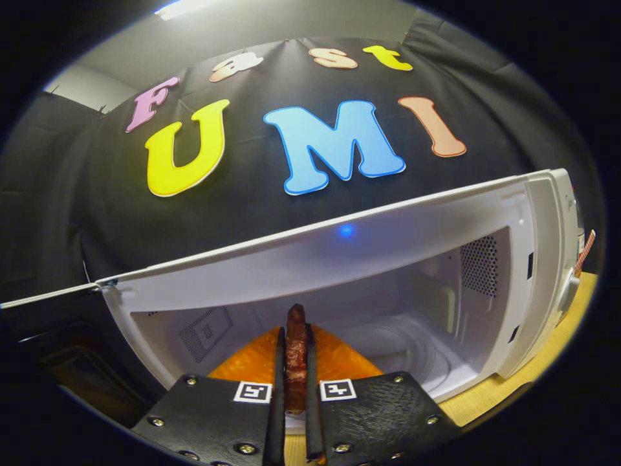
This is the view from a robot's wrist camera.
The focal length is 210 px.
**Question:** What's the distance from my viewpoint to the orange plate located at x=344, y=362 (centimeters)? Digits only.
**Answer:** 8.8

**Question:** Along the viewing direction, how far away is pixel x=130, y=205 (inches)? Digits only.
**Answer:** 18.6

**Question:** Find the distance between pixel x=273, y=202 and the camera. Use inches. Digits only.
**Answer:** 19.1

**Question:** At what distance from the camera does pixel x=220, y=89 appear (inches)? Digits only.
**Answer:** 20.7

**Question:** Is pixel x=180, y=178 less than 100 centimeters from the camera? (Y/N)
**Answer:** Y

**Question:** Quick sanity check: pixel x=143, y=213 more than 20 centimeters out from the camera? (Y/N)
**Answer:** Y

